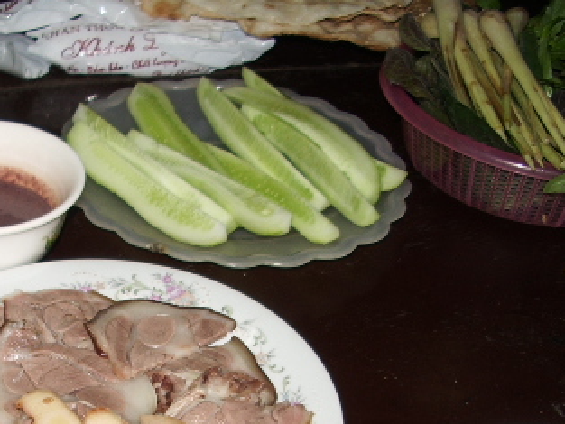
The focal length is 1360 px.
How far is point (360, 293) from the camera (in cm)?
81.4
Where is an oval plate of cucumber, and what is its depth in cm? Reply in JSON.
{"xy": [244, 239], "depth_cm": 82.1}
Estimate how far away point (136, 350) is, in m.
0.71
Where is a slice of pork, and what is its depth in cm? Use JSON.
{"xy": [55, 376], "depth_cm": 70.1}
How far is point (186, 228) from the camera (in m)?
0.81
